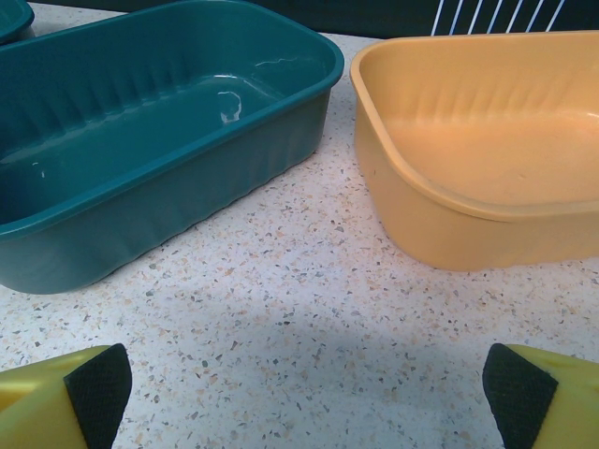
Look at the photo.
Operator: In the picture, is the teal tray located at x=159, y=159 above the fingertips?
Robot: yes
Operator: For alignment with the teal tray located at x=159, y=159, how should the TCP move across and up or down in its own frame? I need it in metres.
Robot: left 0.065 / up 0.028
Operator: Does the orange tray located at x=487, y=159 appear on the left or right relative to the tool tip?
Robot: right
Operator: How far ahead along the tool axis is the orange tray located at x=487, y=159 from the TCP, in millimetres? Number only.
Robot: 191
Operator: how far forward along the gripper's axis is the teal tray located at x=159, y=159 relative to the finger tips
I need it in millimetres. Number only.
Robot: 91
